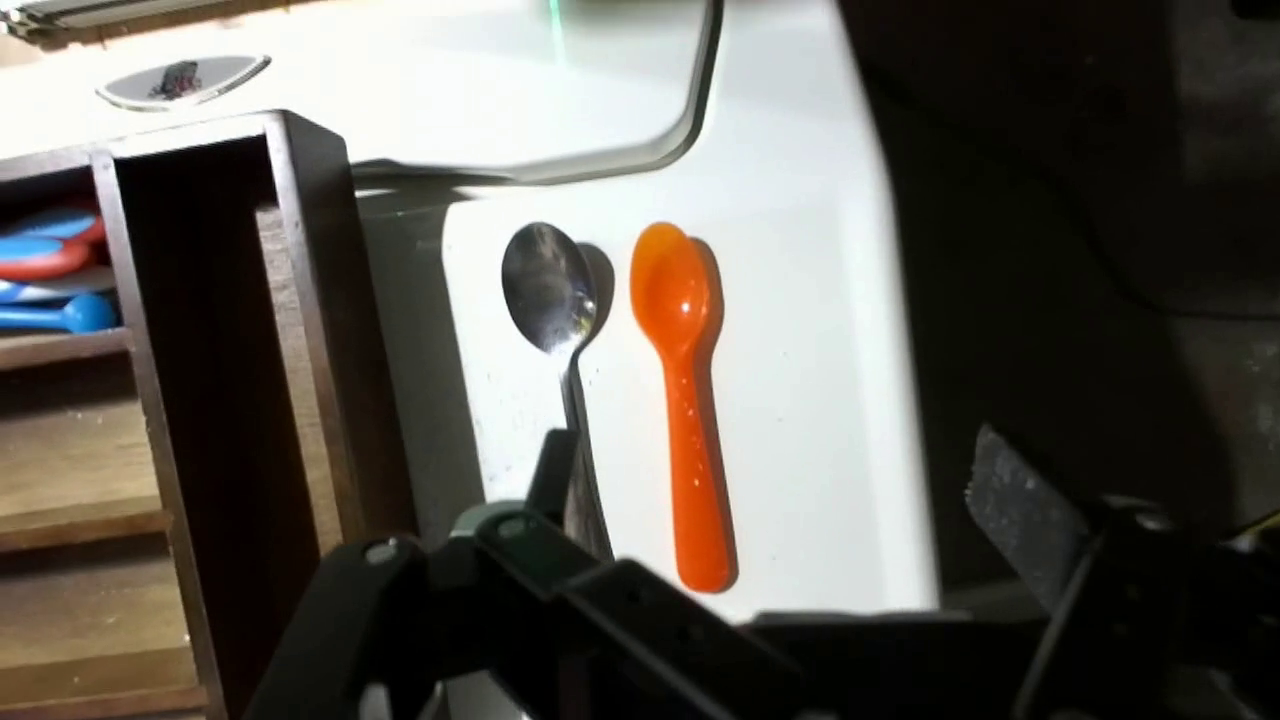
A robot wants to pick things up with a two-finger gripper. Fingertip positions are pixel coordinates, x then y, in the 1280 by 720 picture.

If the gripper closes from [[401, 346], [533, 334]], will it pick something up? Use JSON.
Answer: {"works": false, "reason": "finger_hits_object"}

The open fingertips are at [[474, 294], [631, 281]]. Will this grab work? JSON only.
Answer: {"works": true}

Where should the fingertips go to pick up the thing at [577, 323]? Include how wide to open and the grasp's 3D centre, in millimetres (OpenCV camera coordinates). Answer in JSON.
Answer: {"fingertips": [[485, 295], [620, 284]], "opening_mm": 59, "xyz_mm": [-40, -33, 316]}

